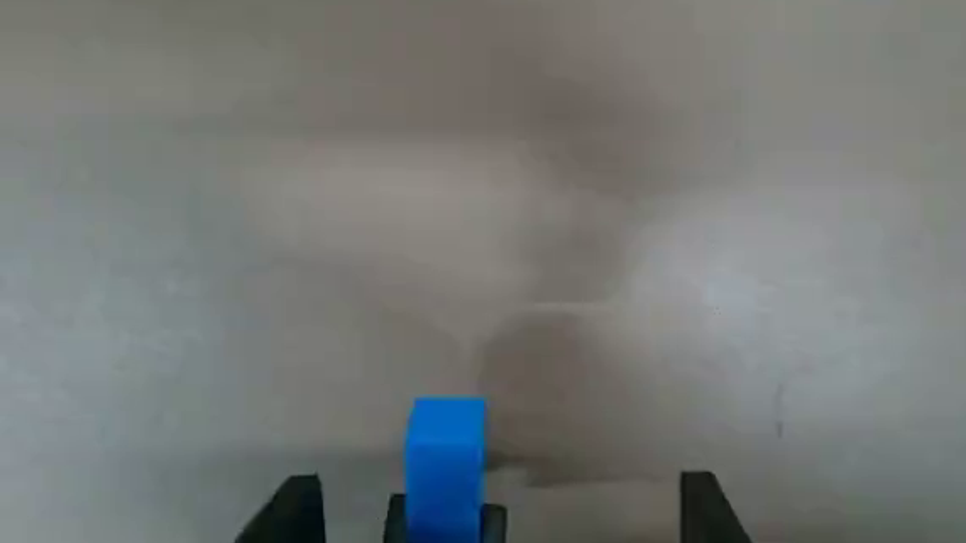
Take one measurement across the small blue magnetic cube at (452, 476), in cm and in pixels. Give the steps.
True size ≈ 1.7 cm
Opposite edges: (405, 476), (483, 476)
Size in pixels = 483 - 405 = 78 px
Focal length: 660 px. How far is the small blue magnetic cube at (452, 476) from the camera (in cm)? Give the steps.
Distance = focal length · true size / size in pixels = 660 · 1.7 / 78 = 14.4 cm
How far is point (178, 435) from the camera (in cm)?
21.0
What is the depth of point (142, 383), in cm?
20.4
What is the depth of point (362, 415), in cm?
20.7
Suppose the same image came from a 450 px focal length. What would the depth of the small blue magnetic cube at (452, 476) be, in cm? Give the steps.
Distance = focal length · true size / size in pixels = 450 · 1.7 / 78 = 9.8 cm
